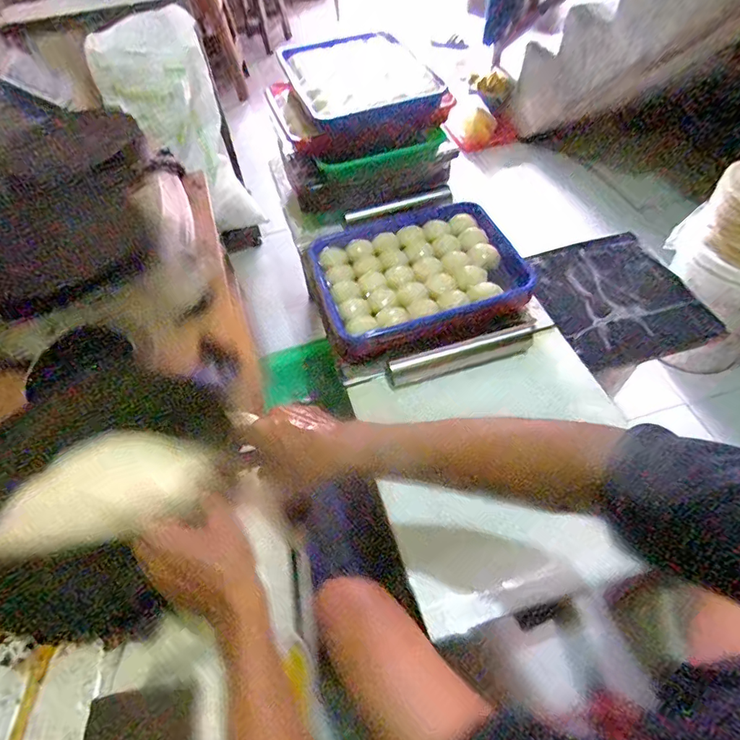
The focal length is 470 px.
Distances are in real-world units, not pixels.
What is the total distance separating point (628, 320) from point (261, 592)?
2.740ft

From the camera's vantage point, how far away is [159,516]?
58.8cm

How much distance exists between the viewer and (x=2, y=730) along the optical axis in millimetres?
467

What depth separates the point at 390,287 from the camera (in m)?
0.837

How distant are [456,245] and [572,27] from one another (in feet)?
3.851

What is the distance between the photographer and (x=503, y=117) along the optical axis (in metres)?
1.954

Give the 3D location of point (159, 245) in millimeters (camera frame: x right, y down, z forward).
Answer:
(-553, -325, 1228)

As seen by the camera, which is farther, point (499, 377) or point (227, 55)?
point (227, 55)

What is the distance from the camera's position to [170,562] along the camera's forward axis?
0.568 m

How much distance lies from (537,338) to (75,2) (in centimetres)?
189.2

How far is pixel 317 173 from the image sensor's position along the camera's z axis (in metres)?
0.929

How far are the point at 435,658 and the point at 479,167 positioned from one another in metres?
1.912

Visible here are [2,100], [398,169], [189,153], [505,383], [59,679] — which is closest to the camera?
[59,679]

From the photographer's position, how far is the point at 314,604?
0.575 metres

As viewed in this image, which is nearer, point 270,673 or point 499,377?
point 270,673

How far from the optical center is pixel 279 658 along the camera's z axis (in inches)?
20.78

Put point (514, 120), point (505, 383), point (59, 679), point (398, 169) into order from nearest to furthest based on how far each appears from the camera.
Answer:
point (59, 679) < point (505, 383) < point (398, 169) < point (514, 120)

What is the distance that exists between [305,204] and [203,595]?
0.755 metres

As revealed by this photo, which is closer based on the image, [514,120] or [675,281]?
[675,281]

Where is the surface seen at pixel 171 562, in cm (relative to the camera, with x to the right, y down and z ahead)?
(-24.1, 23.4, 56.8)

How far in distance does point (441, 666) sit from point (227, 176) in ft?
5.426

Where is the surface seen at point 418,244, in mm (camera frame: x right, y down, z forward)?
(91, -237, 881)

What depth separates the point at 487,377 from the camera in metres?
0.769
